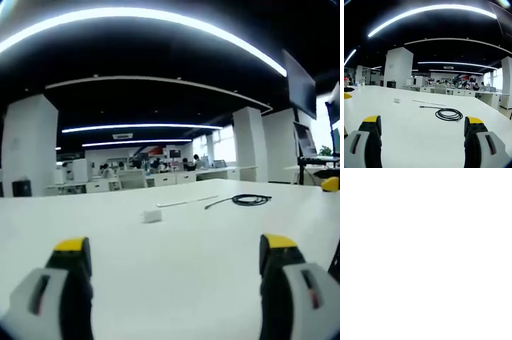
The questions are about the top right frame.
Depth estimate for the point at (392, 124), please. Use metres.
0.227 metres.
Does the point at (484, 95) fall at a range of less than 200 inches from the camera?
Yes.
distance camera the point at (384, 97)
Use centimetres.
62.4 centimetres.
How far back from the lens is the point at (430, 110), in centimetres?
43.5 centimetres.
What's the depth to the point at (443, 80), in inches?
224.1 inches.
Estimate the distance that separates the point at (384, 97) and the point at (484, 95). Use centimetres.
336.1 centimetres.
